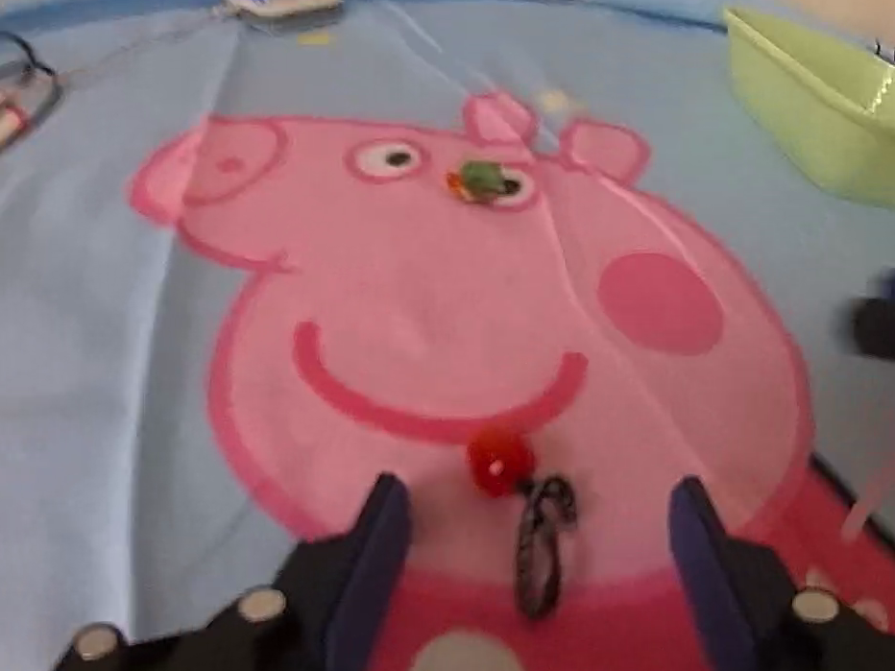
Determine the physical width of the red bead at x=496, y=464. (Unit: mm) About 15 millimeters.
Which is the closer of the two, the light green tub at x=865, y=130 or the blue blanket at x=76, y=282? Closer: the blue blanket
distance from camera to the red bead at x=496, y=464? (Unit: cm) It's about 12.7 centimeters away.
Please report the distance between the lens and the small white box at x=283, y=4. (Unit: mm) I'd estimate 305 millimeters.
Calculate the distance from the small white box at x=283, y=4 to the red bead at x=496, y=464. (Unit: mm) I get 341 millimeters.
